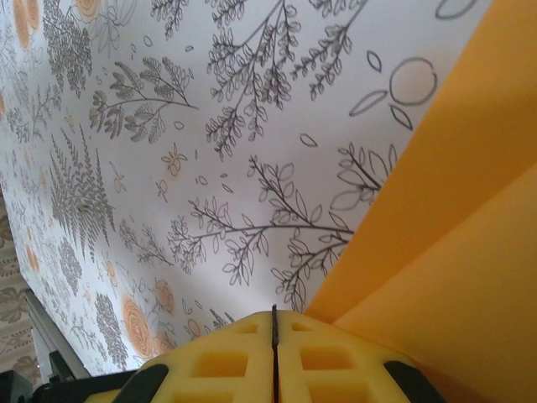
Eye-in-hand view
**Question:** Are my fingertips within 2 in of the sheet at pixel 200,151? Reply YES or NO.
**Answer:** NO

